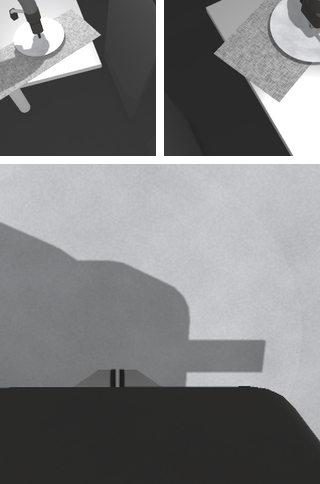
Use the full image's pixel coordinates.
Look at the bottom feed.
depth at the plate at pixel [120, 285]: 165 mm
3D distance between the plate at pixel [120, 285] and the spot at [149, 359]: 30 mm
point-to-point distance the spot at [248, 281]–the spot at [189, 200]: 35 mm
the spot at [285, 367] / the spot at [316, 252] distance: 43 mm
